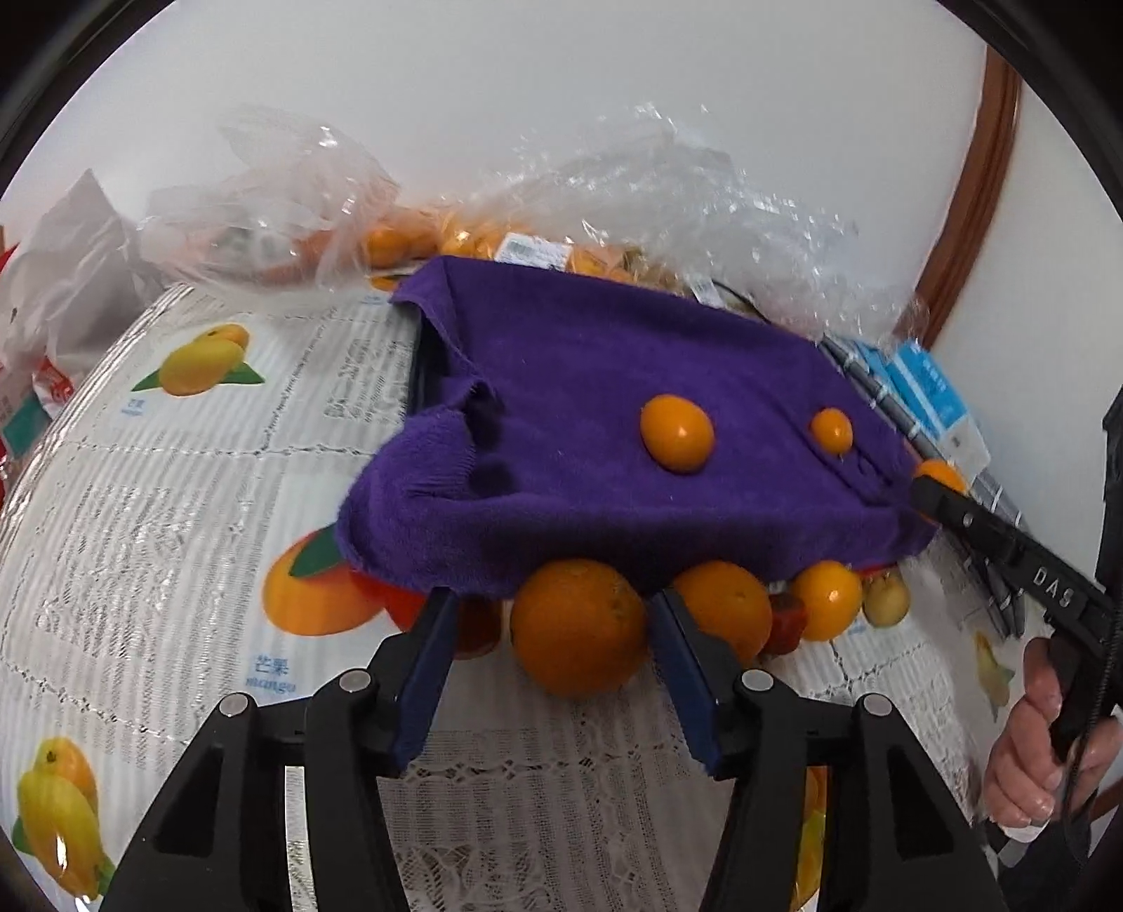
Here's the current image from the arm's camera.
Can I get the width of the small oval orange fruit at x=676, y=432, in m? About 0.038m
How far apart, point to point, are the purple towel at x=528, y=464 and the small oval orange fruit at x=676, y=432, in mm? About 67mm
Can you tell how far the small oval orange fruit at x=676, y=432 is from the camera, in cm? About 18.5cm
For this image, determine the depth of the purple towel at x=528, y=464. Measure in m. About 0.175m
